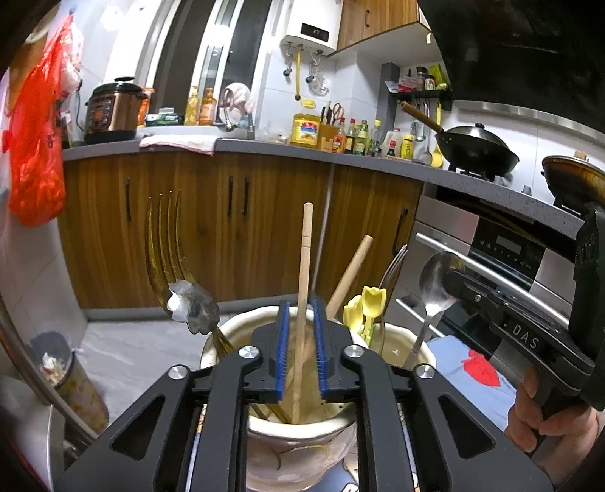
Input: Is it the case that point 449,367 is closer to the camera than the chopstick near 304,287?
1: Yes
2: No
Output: 2
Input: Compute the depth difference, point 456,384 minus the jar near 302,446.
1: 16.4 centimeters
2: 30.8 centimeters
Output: 1
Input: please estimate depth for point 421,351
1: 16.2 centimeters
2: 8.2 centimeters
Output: 1
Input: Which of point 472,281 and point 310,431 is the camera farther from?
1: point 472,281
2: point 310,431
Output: 1
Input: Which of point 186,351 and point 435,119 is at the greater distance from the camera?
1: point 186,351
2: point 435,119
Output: 2
